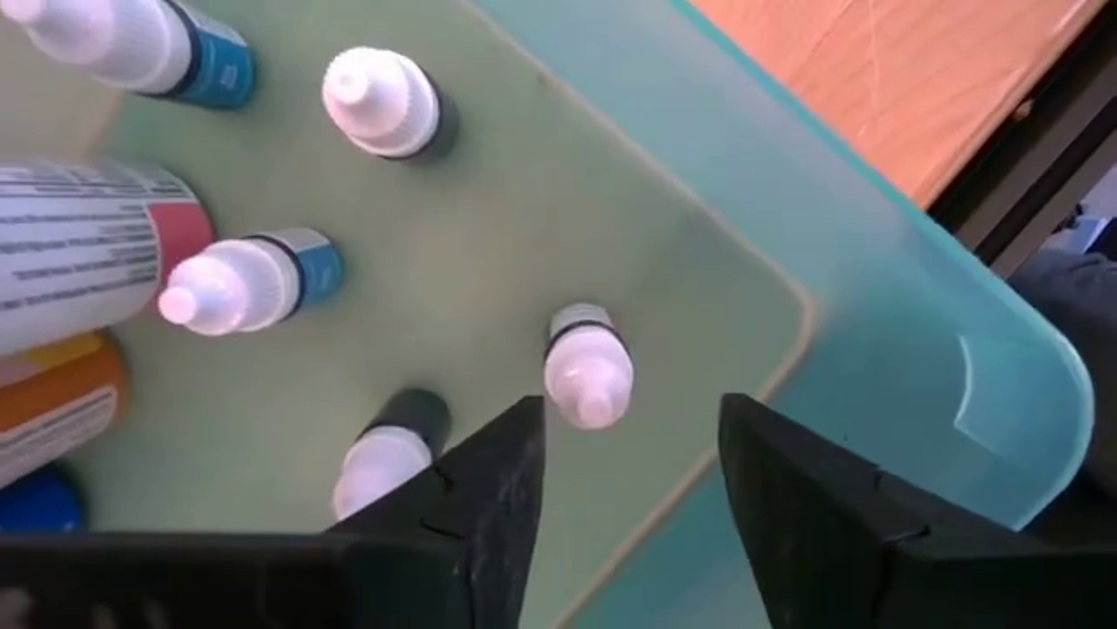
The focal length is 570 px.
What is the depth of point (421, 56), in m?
0.13
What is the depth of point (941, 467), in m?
0.10
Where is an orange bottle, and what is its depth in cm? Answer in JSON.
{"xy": [63, 378], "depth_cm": 12.3}
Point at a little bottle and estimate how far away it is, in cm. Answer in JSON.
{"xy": [402, 442], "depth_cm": 11.4}
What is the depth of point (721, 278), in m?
0.14
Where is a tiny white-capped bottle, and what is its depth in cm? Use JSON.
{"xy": [587, 367], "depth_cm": 10.1}
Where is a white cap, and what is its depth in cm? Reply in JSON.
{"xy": [377, 89], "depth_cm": 8.8}
